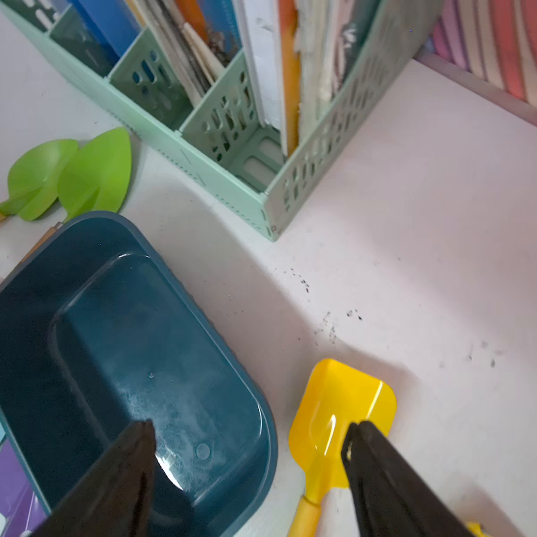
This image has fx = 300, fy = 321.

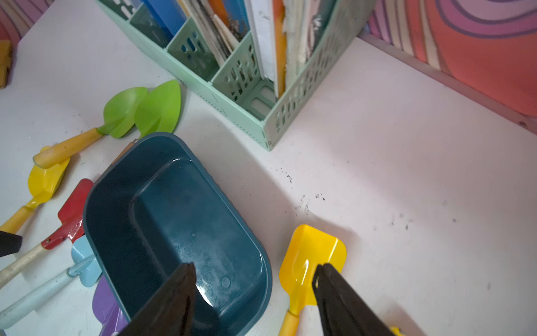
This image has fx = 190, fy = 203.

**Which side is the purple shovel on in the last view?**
left

